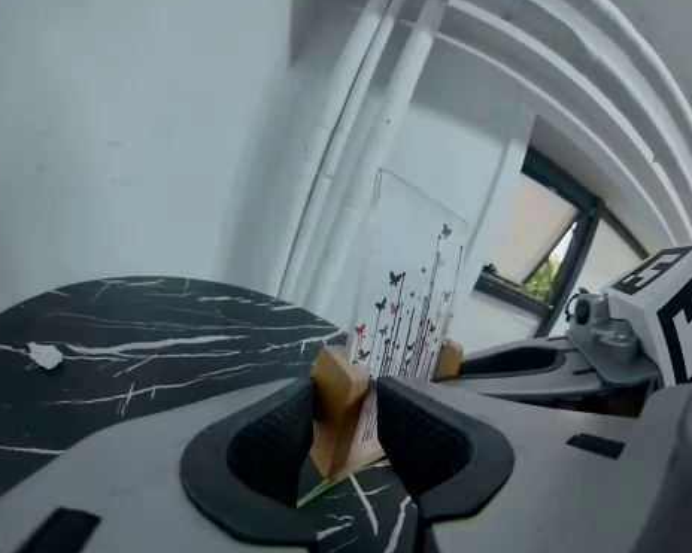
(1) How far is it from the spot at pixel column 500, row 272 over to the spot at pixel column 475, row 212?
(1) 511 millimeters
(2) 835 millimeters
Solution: (2) 835 millimeters
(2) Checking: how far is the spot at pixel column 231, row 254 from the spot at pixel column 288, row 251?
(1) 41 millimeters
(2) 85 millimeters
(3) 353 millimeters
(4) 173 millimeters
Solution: (3) 353 millimeters
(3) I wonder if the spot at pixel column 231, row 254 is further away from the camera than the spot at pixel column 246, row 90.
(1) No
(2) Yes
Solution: (2) Yes
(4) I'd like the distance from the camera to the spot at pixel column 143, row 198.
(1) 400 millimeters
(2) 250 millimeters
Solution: (1) 400 millimeters
